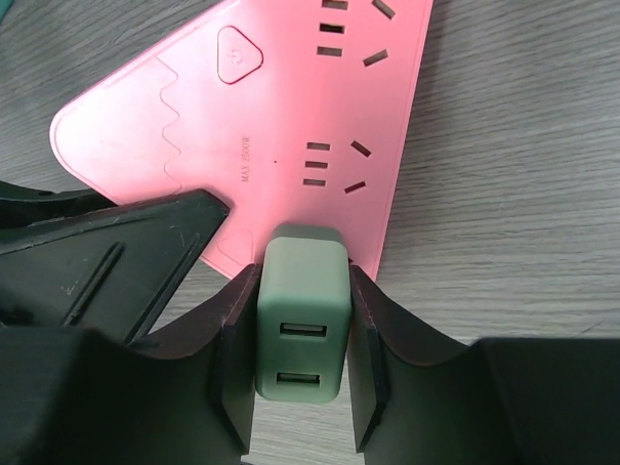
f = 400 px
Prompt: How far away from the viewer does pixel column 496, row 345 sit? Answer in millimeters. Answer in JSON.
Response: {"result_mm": 38}

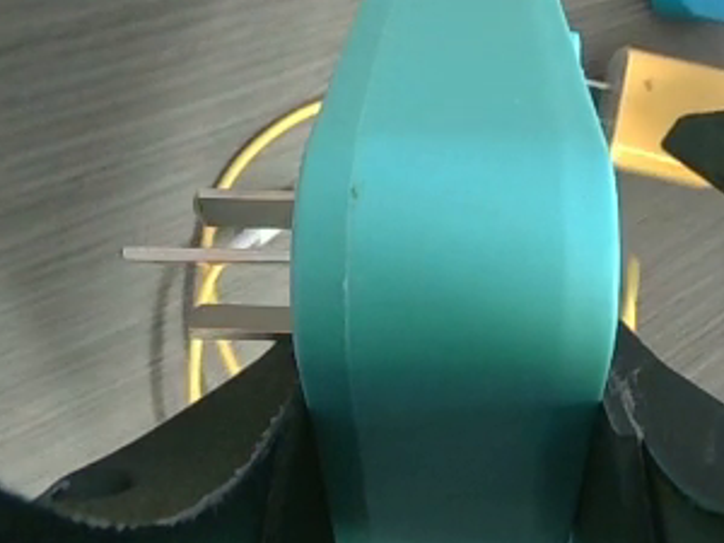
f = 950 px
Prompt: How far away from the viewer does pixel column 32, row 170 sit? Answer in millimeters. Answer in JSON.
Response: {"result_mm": 229}

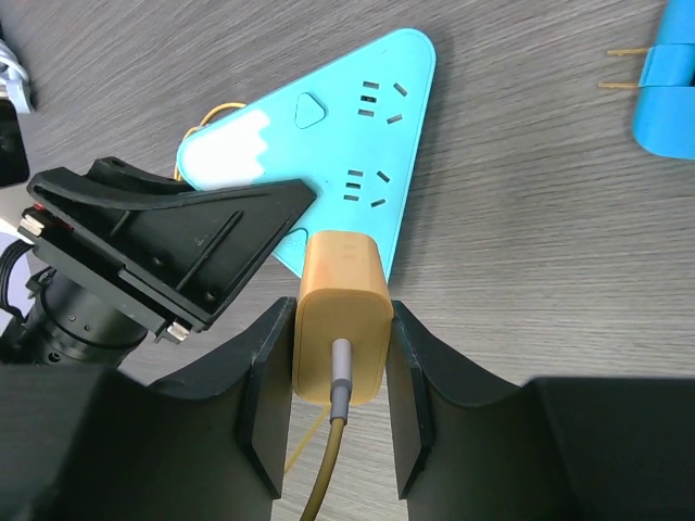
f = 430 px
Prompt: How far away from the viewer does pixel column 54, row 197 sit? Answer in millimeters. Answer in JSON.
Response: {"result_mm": 182}

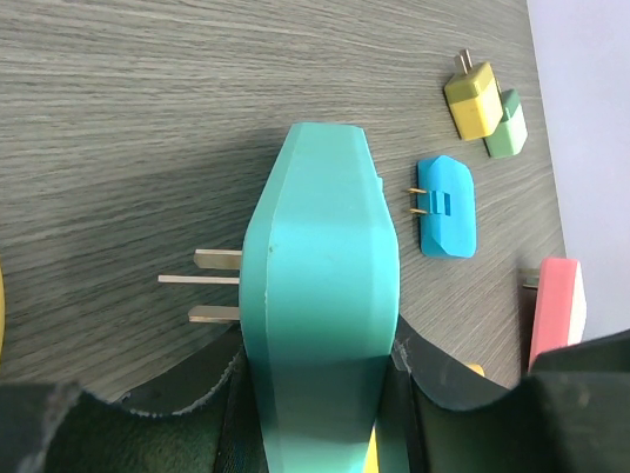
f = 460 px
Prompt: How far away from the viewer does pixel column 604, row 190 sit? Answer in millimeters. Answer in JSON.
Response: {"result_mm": 558}

